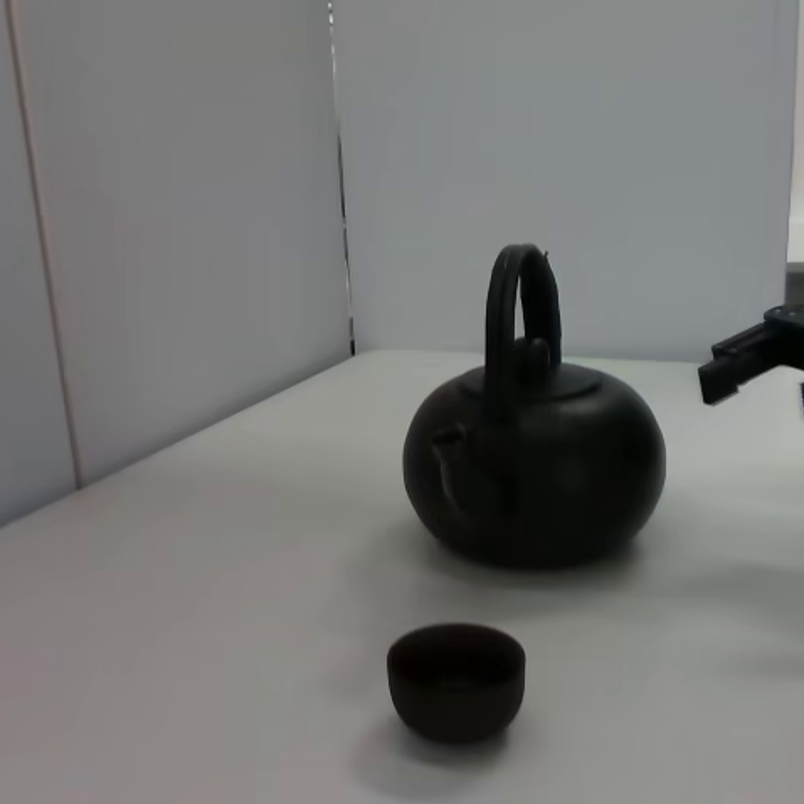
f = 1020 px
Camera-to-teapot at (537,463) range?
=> 0.471 m
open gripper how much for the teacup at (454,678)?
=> 0.048 m
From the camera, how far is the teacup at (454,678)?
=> 0.392 m
